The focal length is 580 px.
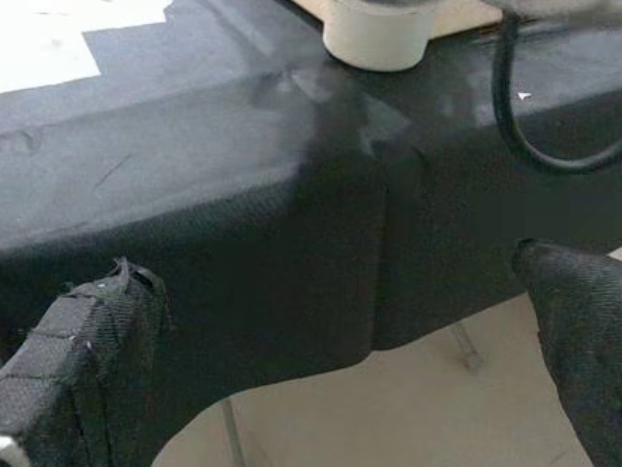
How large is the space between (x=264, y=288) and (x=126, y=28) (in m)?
0.17

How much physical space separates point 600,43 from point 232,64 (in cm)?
22.3

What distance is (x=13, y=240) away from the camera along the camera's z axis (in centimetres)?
20.0

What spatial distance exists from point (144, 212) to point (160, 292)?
0.404 ft

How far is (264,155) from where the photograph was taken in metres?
0.25

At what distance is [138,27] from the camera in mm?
314

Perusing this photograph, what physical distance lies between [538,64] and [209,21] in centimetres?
18.5

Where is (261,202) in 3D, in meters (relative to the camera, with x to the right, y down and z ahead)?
(-0.020, -0.013, 0.233)

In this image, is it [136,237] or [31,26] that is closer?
[136,237]

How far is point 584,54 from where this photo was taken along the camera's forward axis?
0.33 m

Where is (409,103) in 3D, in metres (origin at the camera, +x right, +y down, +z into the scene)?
(0.049, -0.065, 0.286)

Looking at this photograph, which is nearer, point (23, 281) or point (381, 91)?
point (23, 281)

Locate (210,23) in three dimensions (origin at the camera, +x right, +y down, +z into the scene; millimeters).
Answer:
(-58, -120, 324)

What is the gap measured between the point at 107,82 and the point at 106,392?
0.23m

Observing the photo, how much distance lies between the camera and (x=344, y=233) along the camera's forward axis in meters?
0.26

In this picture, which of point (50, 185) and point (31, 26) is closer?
point (50, 185)

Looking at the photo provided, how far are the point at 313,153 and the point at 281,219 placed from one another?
0.04 metres

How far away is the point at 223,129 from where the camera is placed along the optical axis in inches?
10.11

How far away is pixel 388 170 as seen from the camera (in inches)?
10.03

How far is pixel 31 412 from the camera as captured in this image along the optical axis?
0.203 feet

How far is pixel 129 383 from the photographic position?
0.09 m
